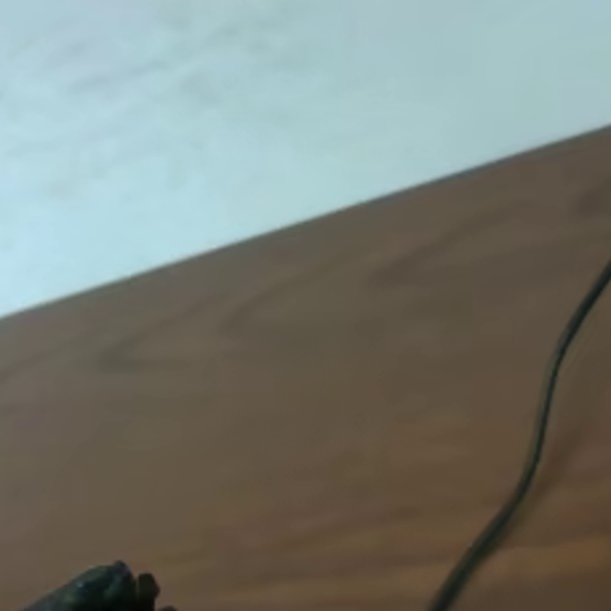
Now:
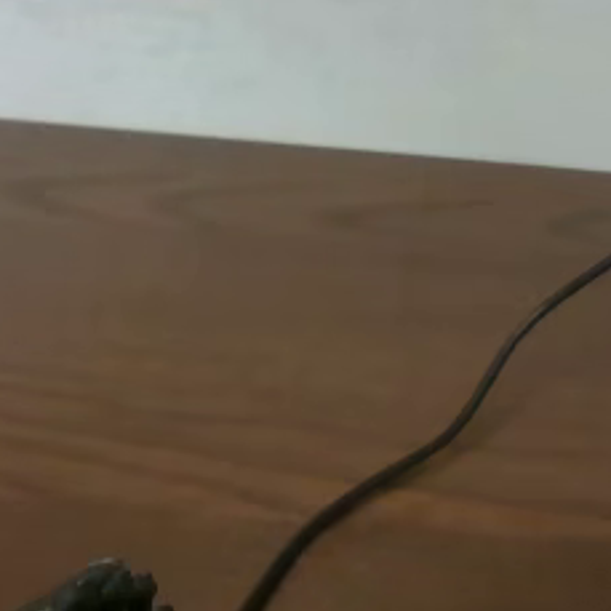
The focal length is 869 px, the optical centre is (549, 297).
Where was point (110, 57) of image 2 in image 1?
[133, 204]
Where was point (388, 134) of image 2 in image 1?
[399, 171]
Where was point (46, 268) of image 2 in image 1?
[148, 431]
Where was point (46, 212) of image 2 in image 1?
[133, 373]
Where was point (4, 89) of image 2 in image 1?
[63, 267]
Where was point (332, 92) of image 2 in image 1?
[332, 154]
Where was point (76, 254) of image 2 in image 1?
[168, 408]
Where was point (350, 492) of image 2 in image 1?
[456, 567]
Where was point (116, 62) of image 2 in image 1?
[140, 207]
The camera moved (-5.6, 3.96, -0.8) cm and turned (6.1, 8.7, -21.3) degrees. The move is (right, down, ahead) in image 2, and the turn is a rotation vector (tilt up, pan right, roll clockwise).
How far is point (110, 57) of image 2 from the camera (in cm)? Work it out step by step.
In image 1: (133, 204)
Lens distortion: small
With the camera's turn undone = (133, 204) rotated by (-6.1, -8.7, 21.3) degrees = (20, 111)
Shift in x = 20 - 110 = -90 px
Pixels from centre = 20 - 549 = -529 px
Depth = (focal length * move right - pixels from centre * move ahead) / shift = (869 * (-5.6) - (-529) * (-0.8)) / (-90) = (-4866.4 - 423.2) / (-90) = -5289.6 / (-90) = 58.8 cm
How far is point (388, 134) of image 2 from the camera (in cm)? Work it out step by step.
In image 1: (399, 171)
Lens distortion: small
With the camera's turn undone = (399, 171) rotated by (-6.1, -8.7, 21.3) degrees = (305, 188)
Shift in x = 305 - 388 = -83 px
Pixels from centre = 305 - 549 = -244 px
Depth = (focal length * move right - pixels from centre * move ahead) / shift = (869 * (-5.6) - (-244) * (-0.8)) / (-83) = (-4866.4 - 195.2) / (-83) = -5061.6 / (-83) = 61.0 cm
